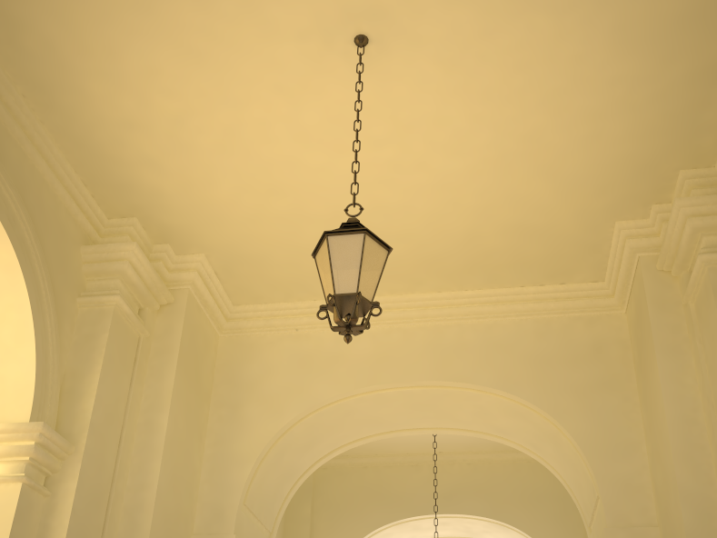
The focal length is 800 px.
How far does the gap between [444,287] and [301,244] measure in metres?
1.65

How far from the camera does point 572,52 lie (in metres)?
6.07

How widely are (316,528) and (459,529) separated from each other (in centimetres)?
234

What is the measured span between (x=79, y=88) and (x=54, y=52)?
357 mm

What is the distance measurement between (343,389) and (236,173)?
2.60 meters

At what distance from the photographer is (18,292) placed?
253 inches

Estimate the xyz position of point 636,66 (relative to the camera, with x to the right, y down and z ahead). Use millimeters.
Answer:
(2070, -1488, 6157)

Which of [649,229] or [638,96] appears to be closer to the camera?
[638,96]

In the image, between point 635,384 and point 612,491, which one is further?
point 635,384

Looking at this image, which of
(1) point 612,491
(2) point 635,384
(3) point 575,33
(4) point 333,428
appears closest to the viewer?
(3) point 575,33

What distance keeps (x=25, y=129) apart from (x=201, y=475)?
3718mm

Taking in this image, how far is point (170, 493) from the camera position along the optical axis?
730 cm

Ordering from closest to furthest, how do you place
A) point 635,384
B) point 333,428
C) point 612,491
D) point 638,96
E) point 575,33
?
point 575,33 < point 638,96 < point 612,491 < point 635,384 < point 333,428

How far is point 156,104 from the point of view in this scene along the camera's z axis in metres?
6.62

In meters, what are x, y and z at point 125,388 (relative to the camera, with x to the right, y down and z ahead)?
(-2.18, 1.12, 7.36)

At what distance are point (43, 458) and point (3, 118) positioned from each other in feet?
8.88

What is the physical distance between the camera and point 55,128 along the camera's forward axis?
6.87 metres

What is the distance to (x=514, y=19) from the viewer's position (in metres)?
5.86

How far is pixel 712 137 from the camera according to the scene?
6708 millimetres

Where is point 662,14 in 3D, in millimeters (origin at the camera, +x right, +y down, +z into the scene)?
(2106, -1750, 5783)

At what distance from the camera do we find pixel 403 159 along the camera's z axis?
7033mm

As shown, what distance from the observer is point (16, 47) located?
6.20 m

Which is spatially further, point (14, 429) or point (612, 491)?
point (612, 491)
